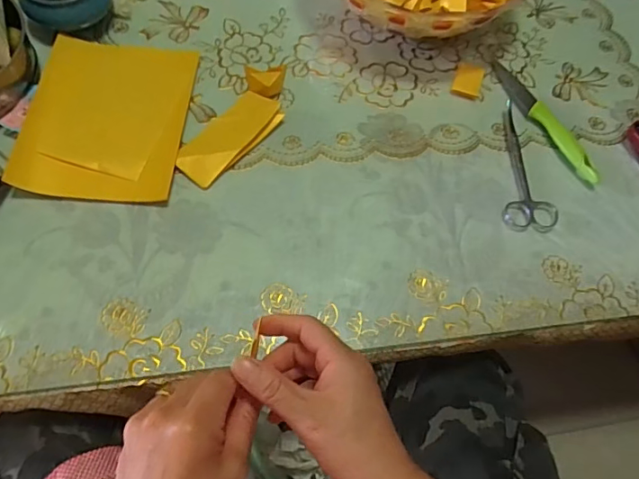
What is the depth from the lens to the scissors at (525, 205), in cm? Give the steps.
Opposite edges: (502, 112), (552, 229)
Physical size parallel to the image plane ≈ 13.2 cm
Size in pixels = √((552 − 502)² + (229 − 112)²) = 127 px
Focal length ≈ 510 px
Distance = focal length × physical size / size in pixels = 510 × 13.2 / 127 = 53.0 cm
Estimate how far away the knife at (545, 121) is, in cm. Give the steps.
Opposite edges: (491, 62), (598, 180)
Physical size parallel to the image plane ≈ 17.5 cm
Size in pixels = √((598 − 491)² + (180 − 62)²) = 159 px
Distance = focal length × physical size / size in pixels = 510 × 17.5 / 159 = 56.1 cm
